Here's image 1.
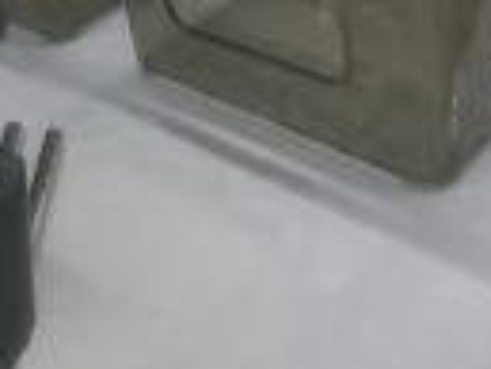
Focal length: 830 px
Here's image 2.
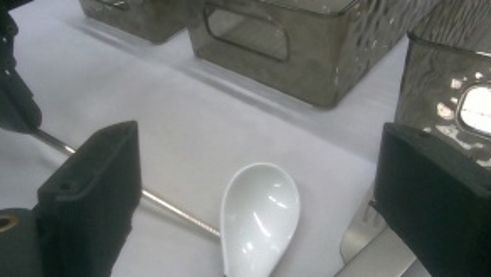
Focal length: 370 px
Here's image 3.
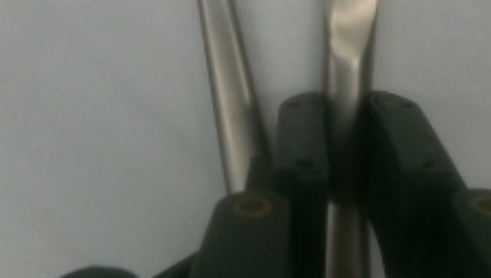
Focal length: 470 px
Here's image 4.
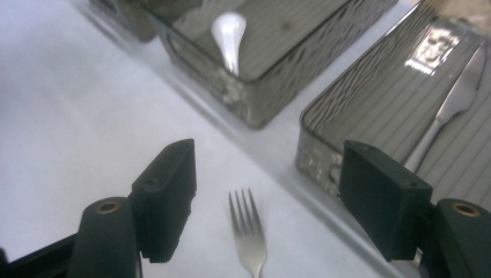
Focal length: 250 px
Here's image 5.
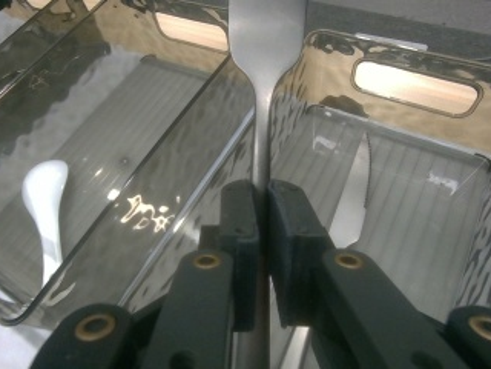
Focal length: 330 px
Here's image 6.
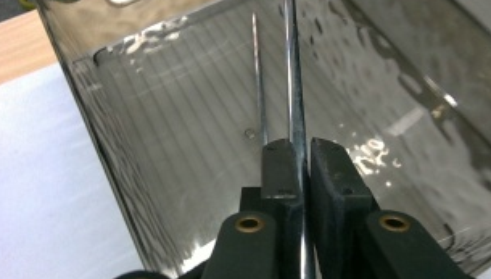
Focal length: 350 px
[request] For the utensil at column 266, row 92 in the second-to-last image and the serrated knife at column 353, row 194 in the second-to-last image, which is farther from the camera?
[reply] serrated knife
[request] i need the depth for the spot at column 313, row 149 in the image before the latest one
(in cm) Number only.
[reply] 28.1
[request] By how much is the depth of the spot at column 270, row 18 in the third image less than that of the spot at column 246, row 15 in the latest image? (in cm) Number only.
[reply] 18.5
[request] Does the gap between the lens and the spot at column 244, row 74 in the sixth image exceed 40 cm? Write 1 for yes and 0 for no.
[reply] 0
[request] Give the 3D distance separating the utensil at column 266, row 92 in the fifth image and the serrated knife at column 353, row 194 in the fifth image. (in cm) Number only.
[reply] 18.6
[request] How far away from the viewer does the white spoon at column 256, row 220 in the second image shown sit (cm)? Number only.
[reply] 20.9
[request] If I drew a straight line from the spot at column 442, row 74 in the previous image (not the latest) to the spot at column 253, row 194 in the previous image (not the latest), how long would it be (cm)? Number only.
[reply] 20.5
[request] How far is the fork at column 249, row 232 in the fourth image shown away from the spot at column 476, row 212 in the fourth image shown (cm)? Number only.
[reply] 17.0
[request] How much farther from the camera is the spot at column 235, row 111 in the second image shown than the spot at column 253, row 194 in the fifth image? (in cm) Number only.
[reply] 19.3
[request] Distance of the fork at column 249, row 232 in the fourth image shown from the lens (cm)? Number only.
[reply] 21.0
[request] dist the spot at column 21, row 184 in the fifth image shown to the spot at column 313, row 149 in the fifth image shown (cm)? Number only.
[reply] 26.2
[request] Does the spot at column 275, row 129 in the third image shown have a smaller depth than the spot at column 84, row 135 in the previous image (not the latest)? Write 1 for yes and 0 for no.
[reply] 1
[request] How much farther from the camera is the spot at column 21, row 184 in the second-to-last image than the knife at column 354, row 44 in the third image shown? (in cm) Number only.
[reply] 20.2
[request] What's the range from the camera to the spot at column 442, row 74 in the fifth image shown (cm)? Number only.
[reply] 22.9
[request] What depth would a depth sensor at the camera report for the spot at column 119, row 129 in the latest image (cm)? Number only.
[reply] 25.3
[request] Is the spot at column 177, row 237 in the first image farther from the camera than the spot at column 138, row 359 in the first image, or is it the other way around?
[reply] spot at column 177, row 237 in the first image
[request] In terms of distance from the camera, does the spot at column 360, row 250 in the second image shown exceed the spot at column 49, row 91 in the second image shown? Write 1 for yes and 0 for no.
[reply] 0
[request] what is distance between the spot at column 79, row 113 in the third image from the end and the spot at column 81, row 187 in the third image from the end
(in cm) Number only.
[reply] 8.9
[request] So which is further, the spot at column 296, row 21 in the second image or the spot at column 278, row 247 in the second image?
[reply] spot at column 296, row 21 in the second image
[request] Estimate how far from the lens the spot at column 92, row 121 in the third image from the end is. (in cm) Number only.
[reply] 27.6
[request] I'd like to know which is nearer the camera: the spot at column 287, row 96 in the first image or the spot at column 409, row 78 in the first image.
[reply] spot at column 409, row 78 in the first image
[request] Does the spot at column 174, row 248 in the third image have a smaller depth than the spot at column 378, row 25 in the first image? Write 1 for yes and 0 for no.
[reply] 1
